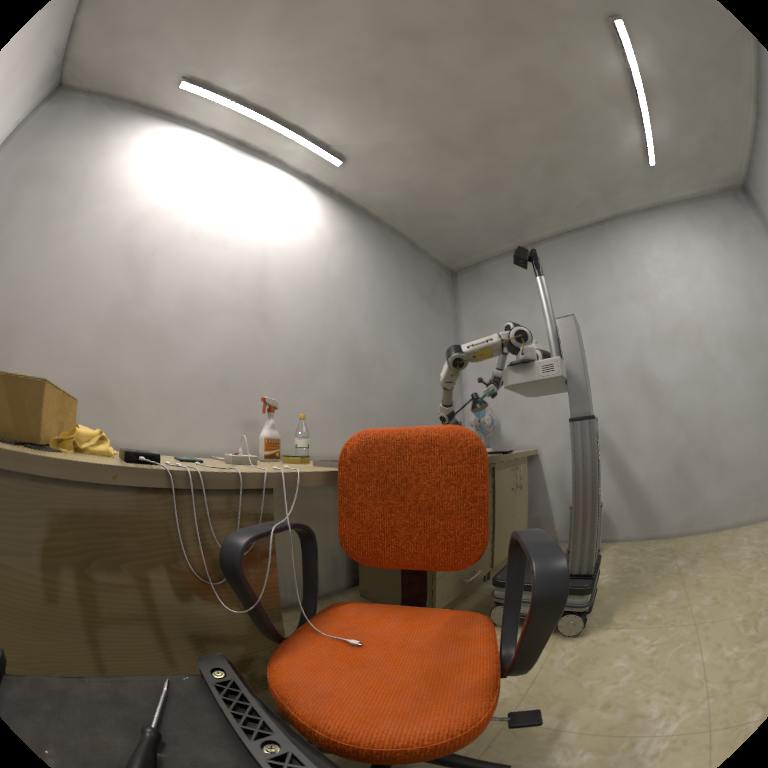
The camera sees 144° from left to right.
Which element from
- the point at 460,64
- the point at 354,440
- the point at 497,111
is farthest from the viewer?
the point at 497,111

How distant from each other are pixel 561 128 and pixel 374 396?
213.3cm

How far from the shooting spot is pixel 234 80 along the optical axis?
0.90m

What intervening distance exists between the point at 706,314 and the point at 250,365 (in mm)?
3007

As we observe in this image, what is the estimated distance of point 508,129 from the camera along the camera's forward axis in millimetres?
1298

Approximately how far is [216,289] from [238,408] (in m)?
0.56

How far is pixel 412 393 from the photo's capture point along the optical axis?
2.18m

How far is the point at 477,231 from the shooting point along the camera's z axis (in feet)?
7.67

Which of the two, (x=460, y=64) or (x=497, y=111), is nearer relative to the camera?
(x=460, y=64)

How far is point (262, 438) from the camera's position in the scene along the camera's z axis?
116.6 centimetres

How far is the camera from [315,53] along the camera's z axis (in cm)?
84.4

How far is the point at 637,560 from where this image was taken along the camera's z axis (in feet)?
3.92

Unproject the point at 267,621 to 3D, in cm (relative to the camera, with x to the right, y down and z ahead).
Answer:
(-22.8, 46.5, 44.3)

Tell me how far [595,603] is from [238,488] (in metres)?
1.58

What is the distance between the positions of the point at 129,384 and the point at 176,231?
74.0 cm

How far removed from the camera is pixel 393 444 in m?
0.72

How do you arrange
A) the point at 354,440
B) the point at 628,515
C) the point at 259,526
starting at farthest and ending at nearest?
the point at 628,515 → the point at 354,440 → the point at 259,526

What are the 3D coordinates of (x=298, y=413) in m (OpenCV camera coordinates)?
(-0.424, 0.146, 1.476)

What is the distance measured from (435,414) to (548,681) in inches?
76.98

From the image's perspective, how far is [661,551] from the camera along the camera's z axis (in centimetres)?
117.0

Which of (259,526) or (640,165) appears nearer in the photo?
(259,526)

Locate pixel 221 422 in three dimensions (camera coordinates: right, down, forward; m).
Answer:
(-0.694, 0.164, 1.177)

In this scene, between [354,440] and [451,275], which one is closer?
[354,440]
